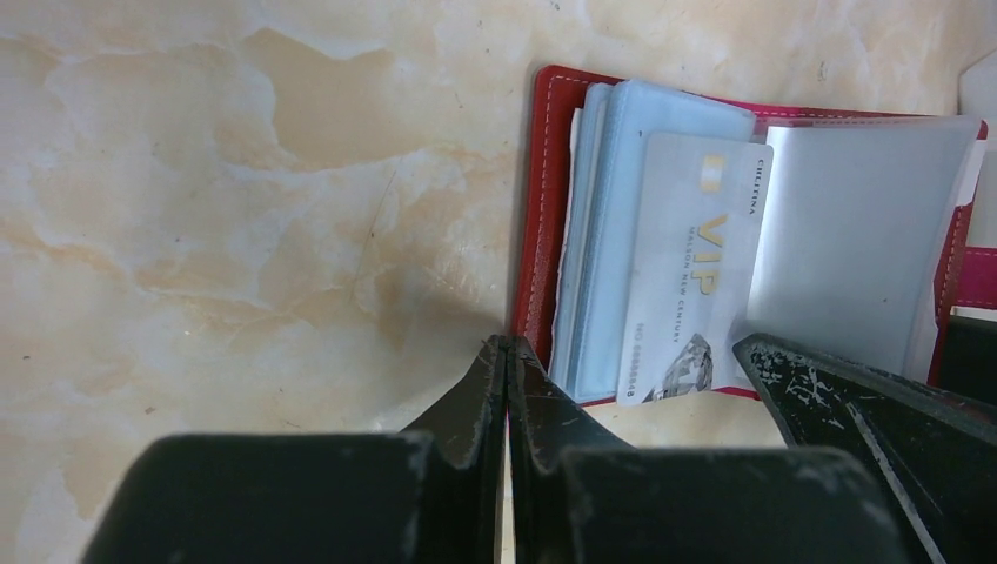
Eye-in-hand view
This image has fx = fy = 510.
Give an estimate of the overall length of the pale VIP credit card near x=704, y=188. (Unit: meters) 0.084 meters
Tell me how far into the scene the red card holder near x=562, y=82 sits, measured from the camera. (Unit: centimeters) 13.9 centimeters
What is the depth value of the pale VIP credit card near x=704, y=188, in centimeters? 15.5 centimeters
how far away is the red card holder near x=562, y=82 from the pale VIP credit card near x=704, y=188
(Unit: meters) 0.055 meters
